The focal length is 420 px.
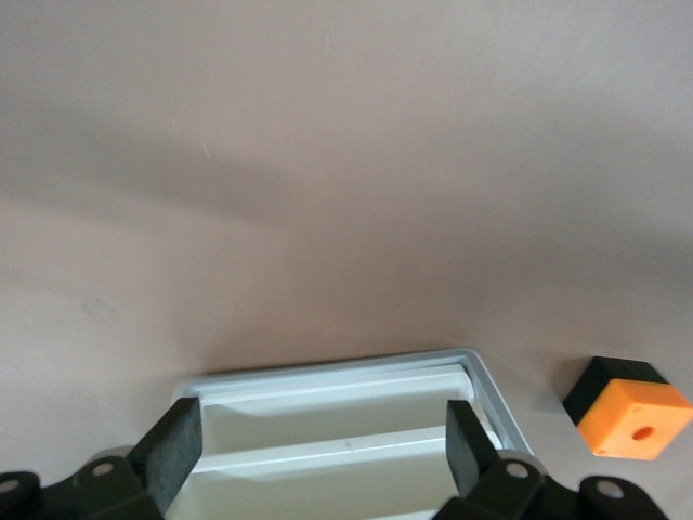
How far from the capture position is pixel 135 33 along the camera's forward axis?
255mm

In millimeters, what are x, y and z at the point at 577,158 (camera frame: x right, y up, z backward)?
(176, 82, -322)

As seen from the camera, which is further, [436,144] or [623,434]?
[623,434]

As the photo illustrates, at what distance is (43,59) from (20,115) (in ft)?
0.140

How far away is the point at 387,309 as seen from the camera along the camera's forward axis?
1.256 ft

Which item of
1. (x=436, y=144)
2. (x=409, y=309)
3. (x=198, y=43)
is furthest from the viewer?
(x=409, y=309)

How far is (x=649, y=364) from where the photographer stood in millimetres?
445

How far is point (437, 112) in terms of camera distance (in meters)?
0.295

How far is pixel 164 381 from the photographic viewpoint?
0.406m

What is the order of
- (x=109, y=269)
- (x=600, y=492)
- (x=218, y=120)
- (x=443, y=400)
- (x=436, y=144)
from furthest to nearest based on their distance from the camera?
(x=443, y=400)
(x=109, y=269)
(x=436, y=144)
(x=218, y=120)
(x=600, y=492)

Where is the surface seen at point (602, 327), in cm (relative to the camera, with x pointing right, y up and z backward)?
(25.4, -6.3, -41.9)

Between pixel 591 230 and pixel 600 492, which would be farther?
pixel 591 230

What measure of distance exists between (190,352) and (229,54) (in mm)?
259

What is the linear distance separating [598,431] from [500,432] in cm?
15.8

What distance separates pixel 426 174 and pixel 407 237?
0.054 m

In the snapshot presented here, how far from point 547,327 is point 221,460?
322 millimetres

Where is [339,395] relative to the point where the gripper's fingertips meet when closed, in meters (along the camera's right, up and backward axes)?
(0.000, -0.063, -0.235)

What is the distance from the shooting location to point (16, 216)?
30.9 centimetres

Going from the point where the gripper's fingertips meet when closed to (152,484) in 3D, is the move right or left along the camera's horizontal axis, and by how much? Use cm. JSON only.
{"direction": "left", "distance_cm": 4.5}

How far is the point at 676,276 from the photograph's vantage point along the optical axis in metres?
0.392

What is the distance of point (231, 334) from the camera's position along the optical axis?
1.255ft

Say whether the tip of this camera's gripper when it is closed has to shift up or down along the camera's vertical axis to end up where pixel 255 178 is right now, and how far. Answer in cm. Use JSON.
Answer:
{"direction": "up", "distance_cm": 12.6}

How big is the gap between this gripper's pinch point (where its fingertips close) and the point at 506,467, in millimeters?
77

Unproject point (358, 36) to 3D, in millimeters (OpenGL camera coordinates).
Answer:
(6, 145, -266)

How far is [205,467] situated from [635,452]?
423mm

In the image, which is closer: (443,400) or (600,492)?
(600,492)

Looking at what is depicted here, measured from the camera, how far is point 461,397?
40.5 cm
